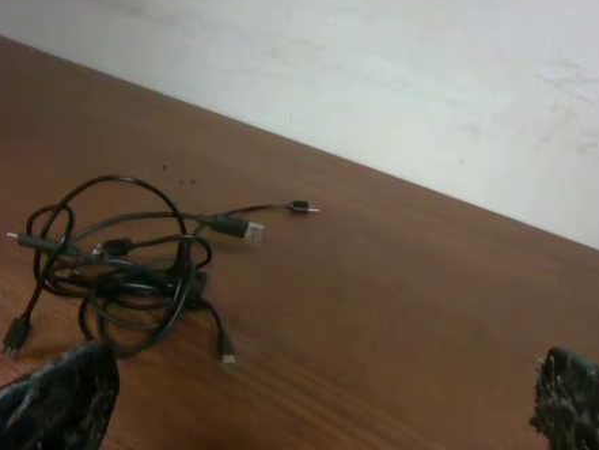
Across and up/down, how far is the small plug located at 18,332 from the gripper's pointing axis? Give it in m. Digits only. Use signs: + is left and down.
[0.205, 0.122]

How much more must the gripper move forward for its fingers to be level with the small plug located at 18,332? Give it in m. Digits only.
0.150

